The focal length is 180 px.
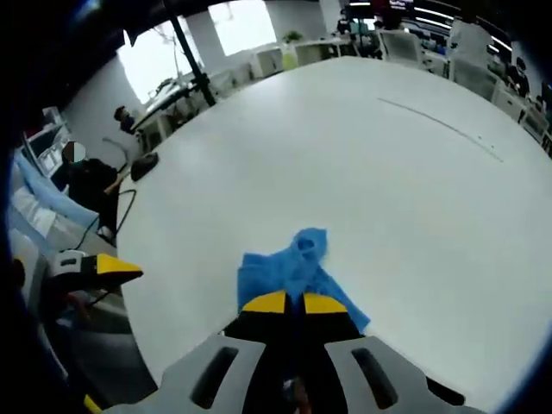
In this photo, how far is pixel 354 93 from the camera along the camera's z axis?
33.0cm

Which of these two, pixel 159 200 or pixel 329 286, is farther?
pixel 159 200

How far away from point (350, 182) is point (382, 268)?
98 mm

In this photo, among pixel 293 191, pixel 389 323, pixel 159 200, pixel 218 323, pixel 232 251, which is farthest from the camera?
pixel 159 200

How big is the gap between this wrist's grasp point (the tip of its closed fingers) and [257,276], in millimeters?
33

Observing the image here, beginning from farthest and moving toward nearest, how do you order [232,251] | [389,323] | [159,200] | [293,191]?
[159,200] → [293,191] → [232,251] → [389,323]

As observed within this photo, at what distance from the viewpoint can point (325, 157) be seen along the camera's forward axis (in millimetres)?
218

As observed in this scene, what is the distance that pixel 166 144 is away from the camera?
41.9 cm

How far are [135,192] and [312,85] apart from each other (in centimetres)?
52.0

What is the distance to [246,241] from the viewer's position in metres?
0.174

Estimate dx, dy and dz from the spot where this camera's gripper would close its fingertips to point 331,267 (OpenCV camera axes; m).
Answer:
(0.028, -0.008, 0.013)

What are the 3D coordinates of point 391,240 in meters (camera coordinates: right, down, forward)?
(0.095, 0.026, 0.140)

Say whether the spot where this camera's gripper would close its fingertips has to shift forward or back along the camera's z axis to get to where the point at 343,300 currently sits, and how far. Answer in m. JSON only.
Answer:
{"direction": "back", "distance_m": 0.022}

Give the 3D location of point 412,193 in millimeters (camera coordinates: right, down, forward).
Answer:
(138, -18, 159)

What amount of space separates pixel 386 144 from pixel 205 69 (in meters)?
4.419

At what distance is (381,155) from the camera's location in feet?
0.655

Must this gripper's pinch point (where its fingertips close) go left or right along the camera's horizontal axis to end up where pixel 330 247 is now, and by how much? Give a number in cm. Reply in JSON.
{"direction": "right", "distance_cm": 2.9}

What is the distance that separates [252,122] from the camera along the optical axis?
0.332m

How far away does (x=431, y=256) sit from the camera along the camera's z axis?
0.119 metres

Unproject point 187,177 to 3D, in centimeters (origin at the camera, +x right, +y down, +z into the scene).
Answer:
(-16.3, -5.6, 27.3)

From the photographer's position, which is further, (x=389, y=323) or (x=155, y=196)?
(x=155, y=196)

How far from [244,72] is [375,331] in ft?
15.511

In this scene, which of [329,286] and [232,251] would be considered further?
[232,251]

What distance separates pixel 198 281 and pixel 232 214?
83 millimetres

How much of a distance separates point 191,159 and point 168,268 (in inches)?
8.50

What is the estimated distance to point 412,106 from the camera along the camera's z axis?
0.871 ft

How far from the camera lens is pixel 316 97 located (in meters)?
0.345
